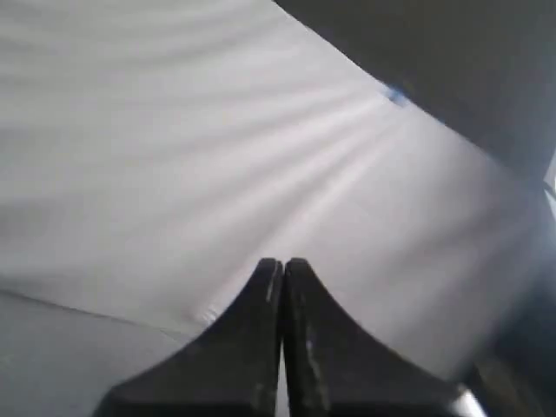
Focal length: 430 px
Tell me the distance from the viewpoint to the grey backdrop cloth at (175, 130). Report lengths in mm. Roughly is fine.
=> 532 mm.
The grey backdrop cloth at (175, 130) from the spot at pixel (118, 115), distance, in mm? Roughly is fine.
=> 67 mm.
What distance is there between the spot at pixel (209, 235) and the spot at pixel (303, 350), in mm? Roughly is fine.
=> 450 mm.
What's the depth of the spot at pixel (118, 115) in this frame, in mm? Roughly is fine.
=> 503 mm.
